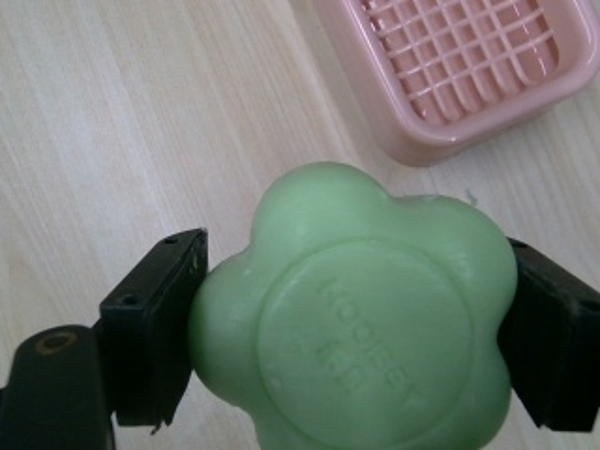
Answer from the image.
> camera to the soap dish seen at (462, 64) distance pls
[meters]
0.167 m
